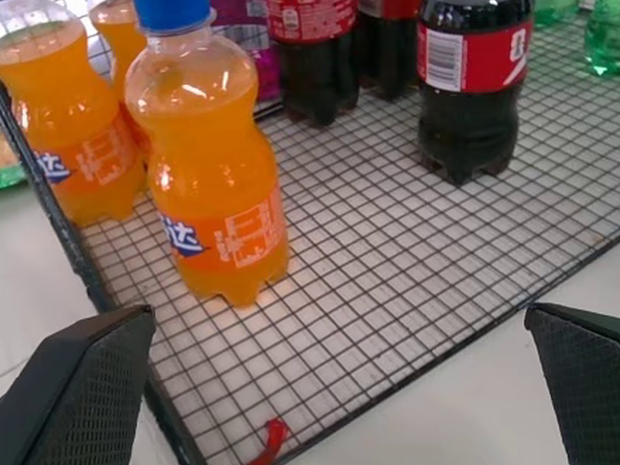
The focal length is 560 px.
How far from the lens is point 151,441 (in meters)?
0.236

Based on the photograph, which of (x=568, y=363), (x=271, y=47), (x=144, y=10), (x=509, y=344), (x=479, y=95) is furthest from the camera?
(x=271, y=47)

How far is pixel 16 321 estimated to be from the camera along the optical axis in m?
0.304

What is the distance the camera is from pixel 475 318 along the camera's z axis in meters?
0.271

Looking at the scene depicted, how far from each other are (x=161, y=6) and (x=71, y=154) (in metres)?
0.147

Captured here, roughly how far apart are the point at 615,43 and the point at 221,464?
1.268 ft

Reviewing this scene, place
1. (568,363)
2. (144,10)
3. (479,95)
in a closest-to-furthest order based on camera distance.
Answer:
(568,363) < (144,10) < (479,95)

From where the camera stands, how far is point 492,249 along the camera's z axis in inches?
12.06

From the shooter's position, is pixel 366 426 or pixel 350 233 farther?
pixel 350 233

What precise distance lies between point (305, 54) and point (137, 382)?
1.039ft

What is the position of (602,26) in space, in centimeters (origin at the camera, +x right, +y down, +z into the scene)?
(20.7, -14.6, 40.5)

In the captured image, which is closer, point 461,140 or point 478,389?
point 478,389

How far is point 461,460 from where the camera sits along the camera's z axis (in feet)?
0.713

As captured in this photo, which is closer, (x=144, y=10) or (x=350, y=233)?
(x=144, y=10)

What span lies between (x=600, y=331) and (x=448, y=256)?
22.4 centimetres

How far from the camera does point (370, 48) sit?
412 millimetres

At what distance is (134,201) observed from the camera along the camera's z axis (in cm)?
37.4

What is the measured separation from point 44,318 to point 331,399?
0.172 m

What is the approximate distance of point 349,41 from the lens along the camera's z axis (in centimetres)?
38.0

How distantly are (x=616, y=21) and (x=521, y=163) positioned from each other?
132 millimetres

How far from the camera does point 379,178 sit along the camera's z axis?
0.366 meters

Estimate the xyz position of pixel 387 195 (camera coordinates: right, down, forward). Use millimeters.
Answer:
(48, -22, 352)

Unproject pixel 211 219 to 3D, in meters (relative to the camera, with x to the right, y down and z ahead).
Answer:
(-0.045, -0.005, 0.253)
